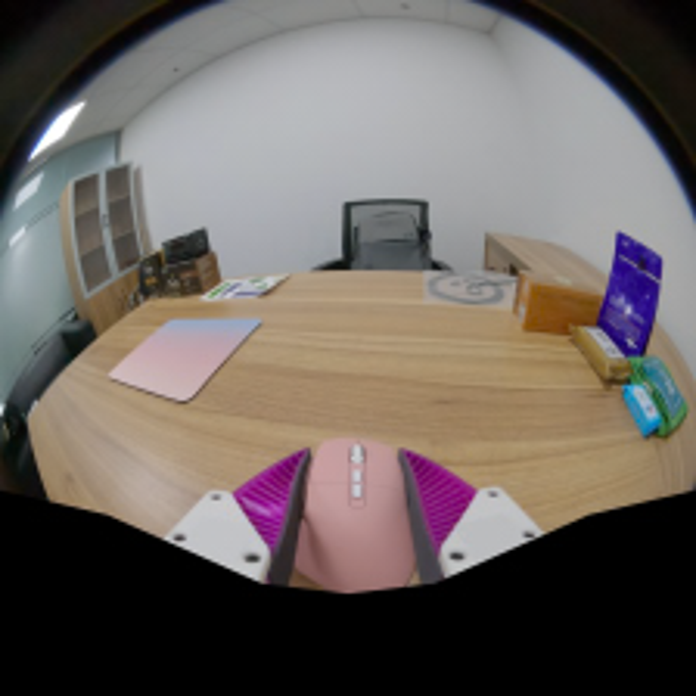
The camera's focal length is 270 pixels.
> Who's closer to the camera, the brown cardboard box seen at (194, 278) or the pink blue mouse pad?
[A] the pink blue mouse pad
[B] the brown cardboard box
[A] the pink blue mouse pad
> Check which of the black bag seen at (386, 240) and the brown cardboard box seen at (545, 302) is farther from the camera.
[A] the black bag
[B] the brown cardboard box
[A] the black bag
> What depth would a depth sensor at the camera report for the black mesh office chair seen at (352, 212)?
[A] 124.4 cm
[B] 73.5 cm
[A] 124.4 cm
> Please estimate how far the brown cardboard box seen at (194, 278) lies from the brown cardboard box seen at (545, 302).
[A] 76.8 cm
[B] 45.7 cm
[A] 76.8 cm
